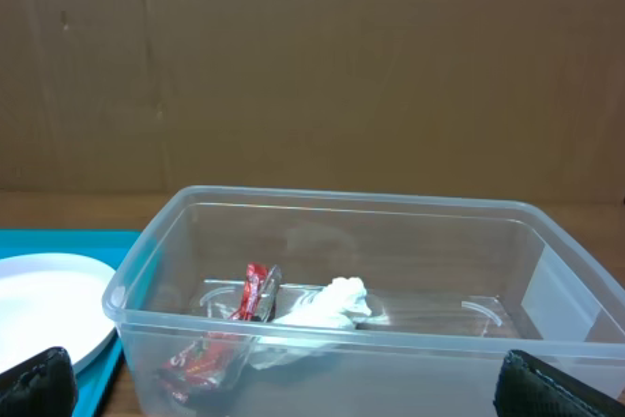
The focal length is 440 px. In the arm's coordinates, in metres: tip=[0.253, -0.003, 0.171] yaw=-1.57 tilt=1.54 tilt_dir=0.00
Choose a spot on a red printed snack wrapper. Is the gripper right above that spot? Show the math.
Red printed snack wrapper: at (203, 369)
Going straight down, the gripper lands: below the image
Error right in the image ~ -0.047 m
Error up in the image ~ 0.129 m
Image right, in the arm's axes = (cos(yaw), sin(yaw)) = (cos(-1.57), sin(-1.57)) = (0.001, -1.000)
Image up, in the arm's axes = (-sin(yaw), cos(yaw)) = (1.000, 0.001)
Move = error right * image right + error up * image up = -0.047 * (0.001, -1.000) + 0.129 * (1.000, 0.001) = (0.129, 0.047) m
Target = tip + move = (0.253, -0.003) + (0.129, 0.047) = (0.382, 0.044) m
Distance to move = sqrt(0.129**2 + 0.047**2) = 0.137 m
Lined up (within 0.02 m)? 0.137 >= 0.02, so no
